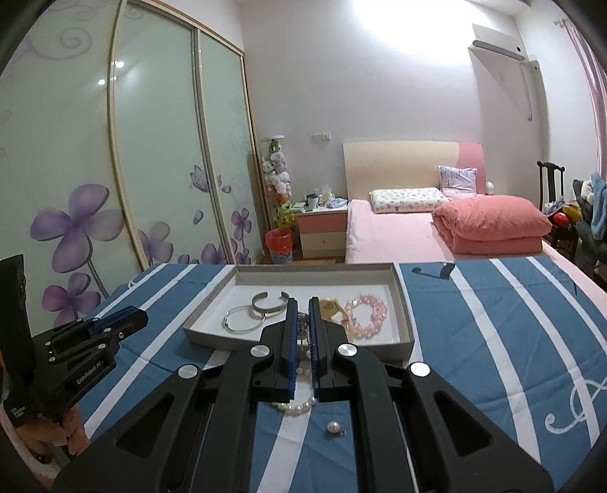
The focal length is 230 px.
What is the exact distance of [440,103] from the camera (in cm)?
166.8

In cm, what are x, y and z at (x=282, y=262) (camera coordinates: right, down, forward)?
(-19.2, 15.1, 215.3)

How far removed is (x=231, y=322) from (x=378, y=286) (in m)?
0.264

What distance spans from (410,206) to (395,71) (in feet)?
4.492

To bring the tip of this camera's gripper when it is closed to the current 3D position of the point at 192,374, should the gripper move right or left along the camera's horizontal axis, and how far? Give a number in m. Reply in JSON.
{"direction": "left", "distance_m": 0.036}

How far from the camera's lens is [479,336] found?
0.240 m

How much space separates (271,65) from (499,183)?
8.821ft

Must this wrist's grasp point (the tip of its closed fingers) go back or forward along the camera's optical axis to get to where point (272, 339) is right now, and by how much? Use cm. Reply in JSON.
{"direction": "back", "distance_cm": 4.2}

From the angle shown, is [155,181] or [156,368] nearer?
[156,368]

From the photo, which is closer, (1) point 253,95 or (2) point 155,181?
(2) point 155,181

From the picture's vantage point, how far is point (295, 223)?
2224 millimetres

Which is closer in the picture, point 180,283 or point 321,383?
point 321,383

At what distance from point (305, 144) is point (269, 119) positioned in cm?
46.1

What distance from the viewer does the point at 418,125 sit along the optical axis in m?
1.817

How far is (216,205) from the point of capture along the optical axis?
160.8 centimetres

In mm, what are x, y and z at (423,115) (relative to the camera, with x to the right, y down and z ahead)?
(1151, -1251, 1763)

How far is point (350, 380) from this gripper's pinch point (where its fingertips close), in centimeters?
6.7

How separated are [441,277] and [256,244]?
1.977 m

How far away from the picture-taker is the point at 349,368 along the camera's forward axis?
0.068m

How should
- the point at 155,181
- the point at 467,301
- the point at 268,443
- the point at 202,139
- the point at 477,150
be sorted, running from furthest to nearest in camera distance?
the point at 477,150 → the point at 202,139 → the point at 155,181 → the point at 467,301 → the point at 268,443

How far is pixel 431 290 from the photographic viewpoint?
0.365 metres

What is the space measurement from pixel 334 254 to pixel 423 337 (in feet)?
6.100

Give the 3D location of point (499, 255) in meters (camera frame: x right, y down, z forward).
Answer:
(1.047, 0.049, 0.922)

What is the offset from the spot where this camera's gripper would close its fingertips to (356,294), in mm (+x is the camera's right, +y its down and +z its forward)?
(91, 48, 266)

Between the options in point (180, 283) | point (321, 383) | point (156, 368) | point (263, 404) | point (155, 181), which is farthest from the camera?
point (155, 181)

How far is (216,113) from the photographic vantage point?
5.063 ft

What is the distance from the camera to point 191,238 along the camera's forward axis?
4.452ft
